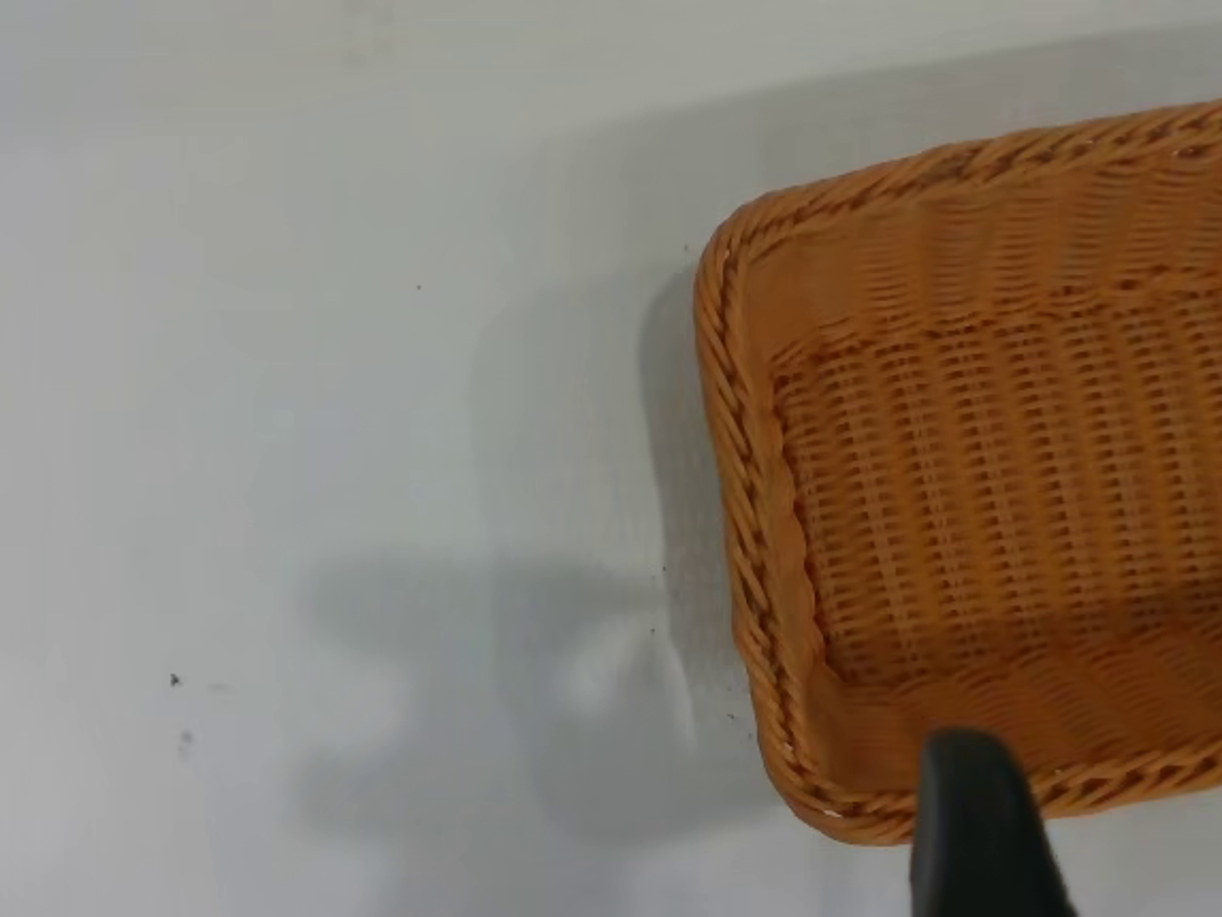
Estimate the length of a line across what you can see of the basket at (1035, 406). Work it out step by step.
True size ≈ 21.0 cm
Edge pixels: (1020, 133), (1105, 806)
Size in pixels = √((1105 - 1020)² + (806 - 133)²) = 678 px
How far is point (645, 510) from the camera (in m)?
0.477
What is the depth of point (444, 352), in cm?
47.3
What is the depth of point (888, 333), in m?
0.478
